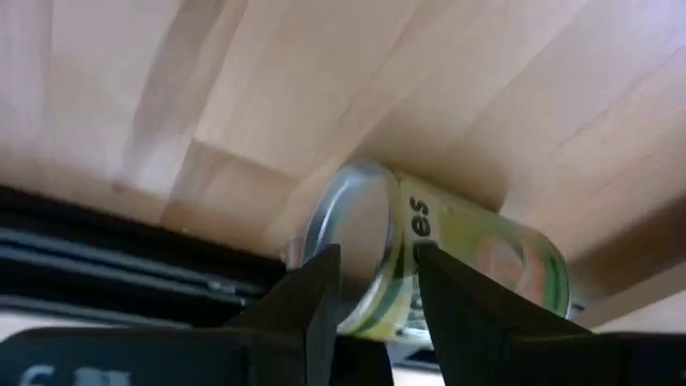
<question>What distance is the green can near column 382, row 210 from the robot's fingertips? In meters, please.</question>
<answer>0.023 meters.</answer>
